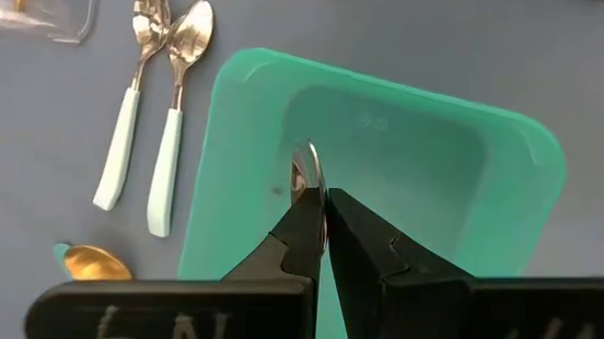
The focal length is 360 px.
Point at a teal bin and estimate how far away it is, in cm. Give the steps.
Position in the image: (518, 160)
Edge pixels: (200, 159), (543, 224)
Apparent size = sqrt((543 - 200)^2 + (224 - 159)^2) = 349 px
Actual size: about 16.5 cm
Depth = focal length * actual size / apparent size = 360 * 16.5 / 349 = 17.0 cm
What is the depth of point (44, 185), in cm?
28.1
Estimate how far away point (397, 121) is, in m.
0.186
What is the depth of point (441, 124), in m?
0.179
